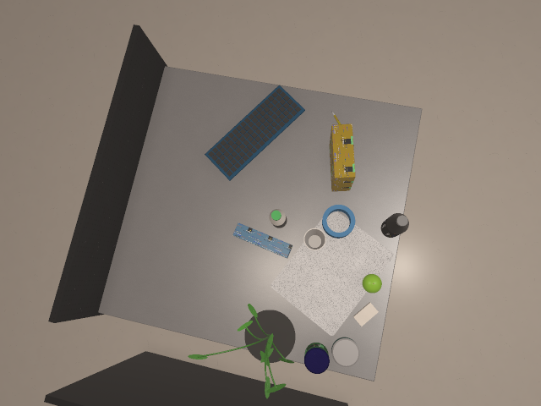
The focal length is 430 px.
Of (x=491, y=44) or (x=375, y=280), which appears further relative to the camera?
(x=491, y=44)

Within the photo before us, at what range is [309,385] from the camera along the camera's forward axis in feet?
6.400

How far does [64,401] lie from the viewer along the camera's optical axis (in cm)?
127.5

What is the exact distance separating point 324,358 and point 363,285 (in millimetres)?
253

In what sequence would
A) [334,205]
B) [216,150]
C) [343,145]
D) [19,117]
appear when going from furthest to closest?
[19,117] > [216,150] > [334,205] > [343,145]

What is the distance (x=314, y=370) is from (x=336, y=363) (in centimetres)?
10.5

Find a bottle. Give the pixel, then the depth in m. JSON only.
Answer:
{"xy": [278, 218], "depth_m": 1.318}

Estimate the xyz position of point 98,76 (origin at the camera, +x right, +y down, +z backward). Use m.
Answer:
(-0.920, -0.676, -2.318)

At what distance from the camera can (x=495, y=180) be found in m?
2.022

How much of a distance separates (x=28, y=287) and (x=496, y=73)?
99.76 inches

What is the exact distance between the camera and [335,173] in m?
1.251

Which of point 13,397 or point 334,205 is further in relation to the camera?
point 13,397

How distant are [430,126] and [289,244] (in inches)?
43.98

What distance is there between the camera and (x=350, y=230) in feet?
4.513

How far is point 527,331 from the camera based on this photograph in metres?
1.900

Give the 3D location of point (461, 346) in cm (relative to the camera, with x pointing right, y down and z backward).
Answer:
(84.3, 63.3, -191.6)

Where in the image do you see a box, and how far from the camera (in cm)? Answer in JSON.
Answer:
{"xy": [341, 157], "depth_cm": 125.7}

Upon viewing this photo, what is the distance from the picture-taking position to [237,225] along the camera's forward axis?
1.424 metres

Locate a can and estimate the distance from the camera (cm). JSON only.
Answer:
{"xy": [316, 358], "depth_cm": 126.2}

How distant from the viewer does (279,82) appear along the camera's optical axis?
221.0 cm

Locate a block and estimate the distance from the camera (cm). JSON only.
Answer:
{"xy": [365, 314], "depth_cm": 135.4}
